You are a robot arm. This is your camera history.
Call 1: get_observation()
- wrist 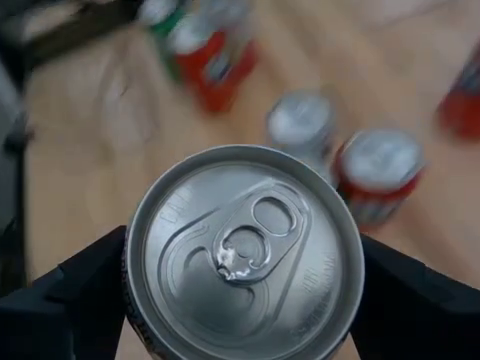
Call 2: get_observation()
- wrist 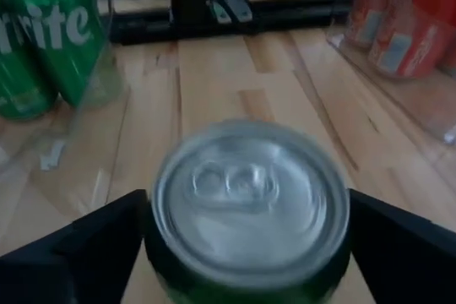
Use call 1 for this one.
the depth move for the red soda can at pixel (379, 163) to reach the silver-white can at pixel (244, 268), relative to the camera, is closer
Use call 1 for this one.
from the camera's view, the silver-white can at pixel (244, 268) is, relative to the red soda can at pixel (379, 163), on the left.
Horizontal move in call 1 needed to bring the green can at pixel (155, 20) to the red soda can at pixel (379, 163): right.
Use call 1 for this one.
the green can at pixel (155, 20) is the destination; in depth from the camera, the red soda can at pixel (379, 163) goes farther
